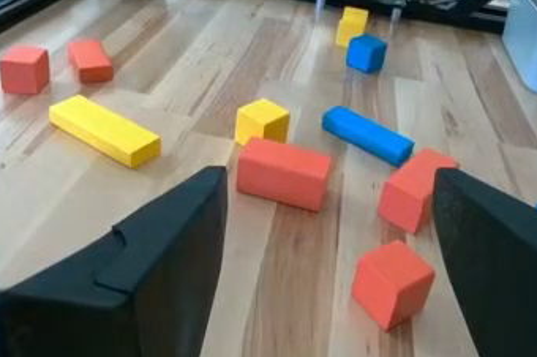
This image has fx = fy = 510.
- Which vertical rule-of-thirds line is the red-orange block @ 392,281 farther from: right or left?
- left
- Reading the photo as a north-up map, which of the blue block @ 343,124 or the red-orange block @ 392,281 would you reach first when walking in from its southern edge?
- the red-orange block
